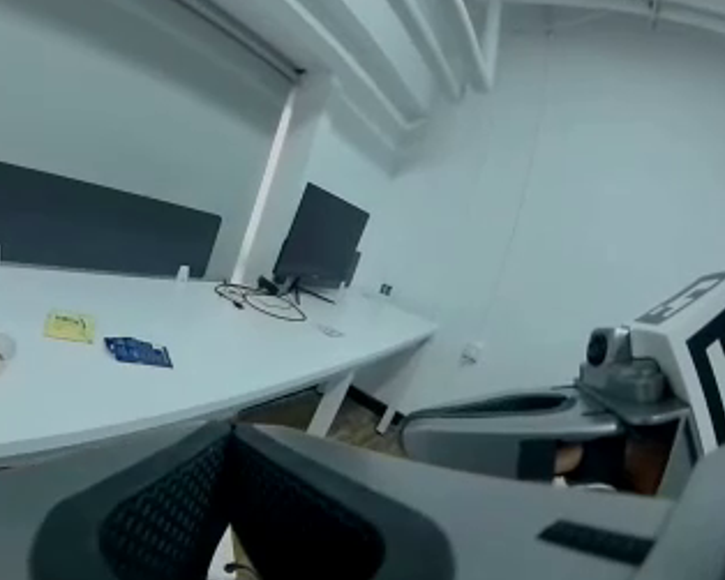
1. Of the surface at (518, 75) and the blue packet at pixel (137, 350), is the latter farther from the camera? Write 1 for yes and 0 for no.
0
